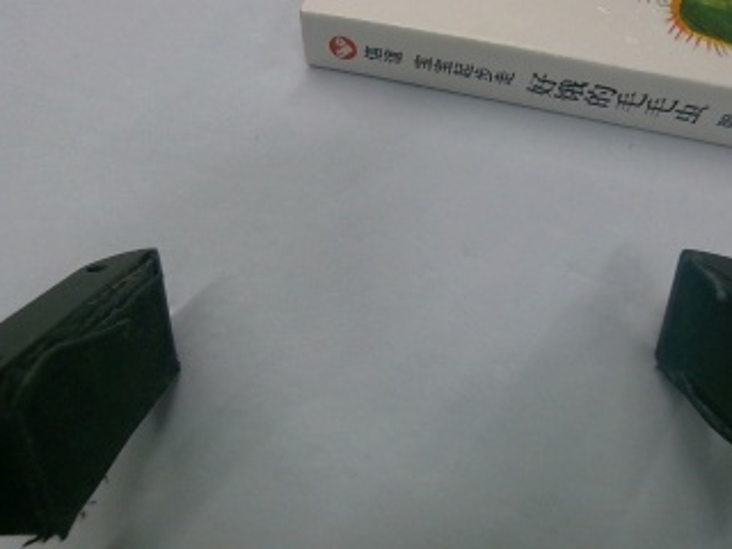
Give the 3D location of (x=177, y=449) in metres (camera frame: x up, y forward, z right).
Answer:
(-0.032, 0.091, -0.034)

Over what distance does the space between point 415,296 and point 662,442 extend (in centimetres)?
5.4

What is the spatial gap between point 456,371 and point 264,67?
8.9 centimetres

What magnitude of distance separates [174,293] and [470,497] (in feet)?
0.23

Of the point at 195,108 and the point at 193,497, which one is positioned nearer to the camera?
the point at 193,497

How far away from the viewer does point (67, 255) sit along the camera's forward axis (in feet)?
0.35

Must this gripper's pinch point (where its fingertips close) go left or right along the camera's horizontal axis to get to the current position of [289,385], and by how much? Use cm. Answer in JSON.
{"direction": "left", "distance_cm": 2.8}

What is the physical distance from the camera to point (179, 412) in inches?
3.70

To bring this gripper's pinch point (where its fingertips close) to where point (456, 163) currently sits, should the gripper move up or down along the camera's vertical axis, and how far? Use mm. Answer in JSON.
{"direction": "up", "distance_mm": 33}

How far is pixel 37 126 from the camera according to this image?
0.12m

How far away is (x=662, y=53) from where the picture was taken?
0.10 m

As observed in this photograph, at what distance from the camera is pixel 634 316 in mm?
99

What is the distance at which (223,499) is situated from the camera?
0.09m

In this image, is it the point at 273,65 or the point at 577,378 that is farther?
the point at 273,65

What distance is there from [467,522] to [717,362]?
48 millimetres

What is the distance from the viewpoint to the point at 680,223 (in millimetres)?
107

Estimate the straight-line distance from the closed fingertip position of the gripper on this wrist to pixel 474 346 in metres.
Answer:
0.02

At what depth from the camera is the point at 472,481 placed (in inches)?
3.46

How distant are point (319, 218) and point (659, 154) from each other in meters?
0.08

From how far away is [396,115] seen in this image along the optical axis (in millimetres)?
119

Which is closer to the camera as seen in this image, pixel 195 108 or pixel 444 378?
pixel 444 378

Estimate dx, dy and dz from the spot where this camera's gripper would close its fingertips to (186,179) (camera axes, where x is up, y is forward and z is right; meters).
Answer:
(0.029, 0.000, -0.054)

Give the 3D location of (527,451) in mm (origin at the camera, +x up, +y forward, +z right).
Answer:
(-32, 90, 30)

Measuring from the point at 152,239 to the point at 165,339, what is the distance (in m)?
0.03

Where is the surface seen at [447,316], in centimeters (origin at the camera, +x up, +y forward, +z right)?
(-0.9, 10.0, 1.6)
